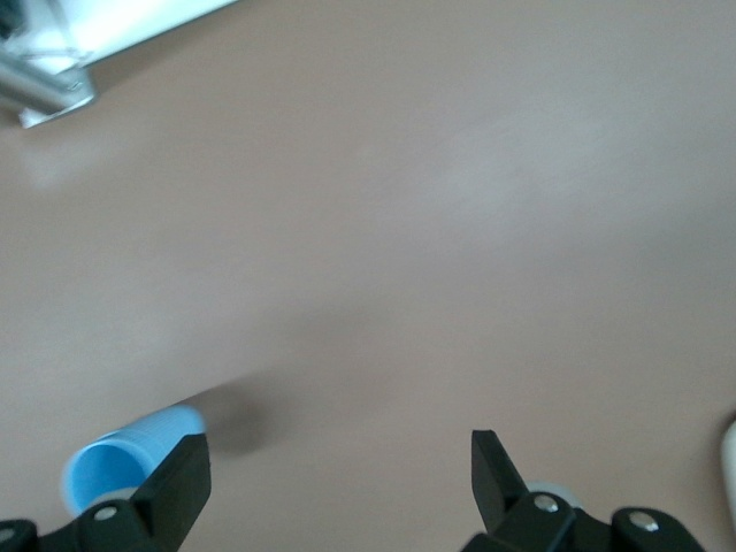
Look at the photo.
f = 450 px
how far do I still have to push forward to be even with the cup near column 109, row 461 -> 9.1 in
To center the gripper on the cup near column 109, row 461, go left or right? -> left
How far vertically does the cup near column 109, row 461 sit from the gripper's forward line, in the gripper's own frame? -> 5.4 in down
